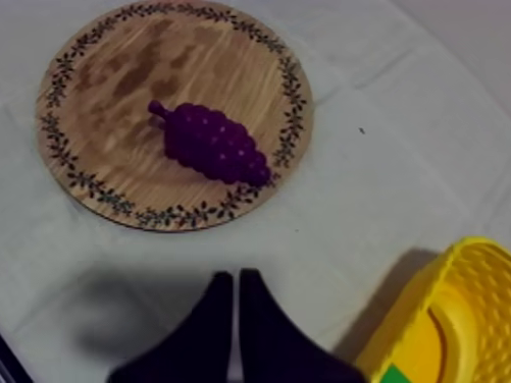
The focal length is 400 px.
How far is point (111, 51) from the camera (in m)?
0.416
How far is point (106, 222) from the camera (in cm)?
35.2
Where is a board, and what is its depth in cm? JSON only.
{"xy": [102, 91], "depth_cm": 39.8}
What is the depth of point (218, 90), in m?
0.421
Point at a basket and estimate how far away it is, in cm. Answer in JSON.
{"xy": [500, 296], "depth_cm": 34.7}
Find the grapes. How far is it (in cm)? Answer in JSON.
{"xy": [212, 143], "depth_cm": 34.7}
